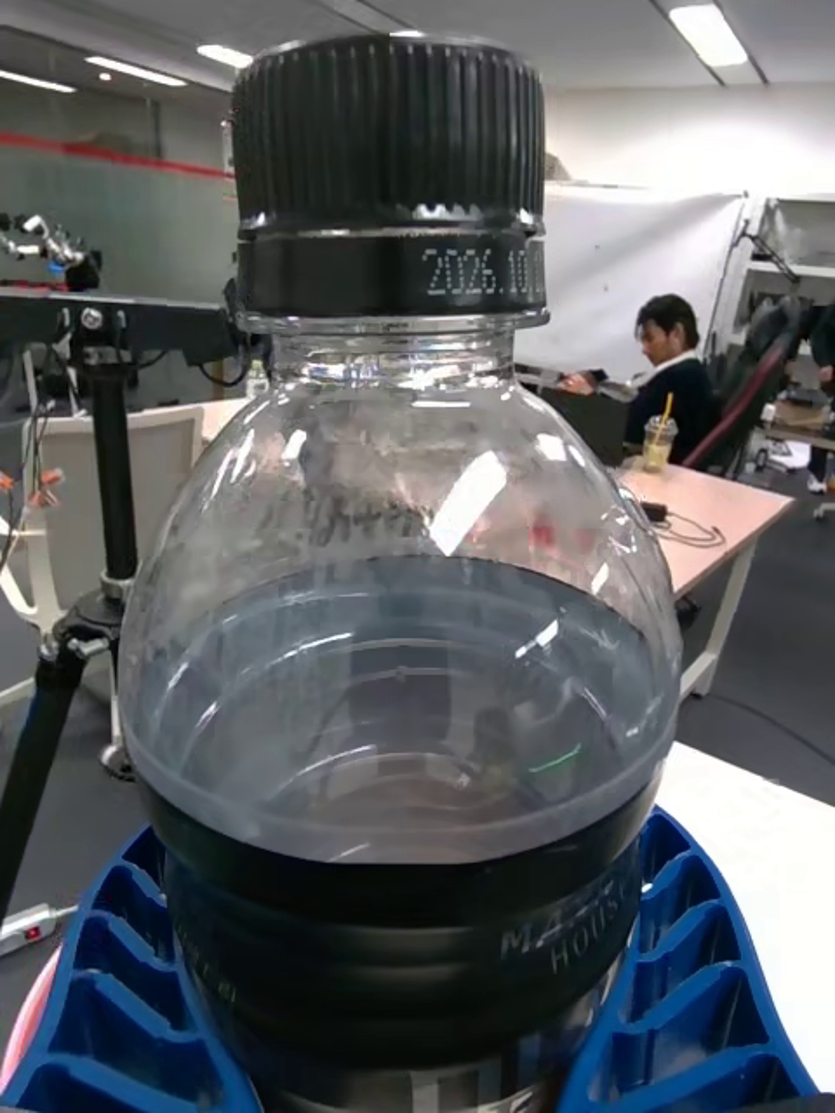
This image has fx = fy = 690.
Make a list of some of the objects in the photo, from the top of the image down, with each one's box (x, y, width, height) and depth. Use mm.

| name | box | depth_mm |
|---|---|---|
| white backdrop | [515, 186, 230, 195] | 5457 |
| white metal shelf | [748, 261, 87, 21] | 5342 |
| red black office chair | [684, 297, 121, 178] | 2455 |
| red black office chair | [708, 299, 84, 115] | 2374 |
| black tripod | [0, 308, 137, 615] | 690 |
| black laptop | [522, 381, 111, 87] | 2096 |
| beige chair | [0, 405, 204, 339] | 1624 |
| plastic drink cup | [642, 416, 36, 57] | 2093 |
| wooden desk | [760, 424, 75, 28] | 3090 |
| wooden desk | [619, 466, 174, 233] | 1849 |

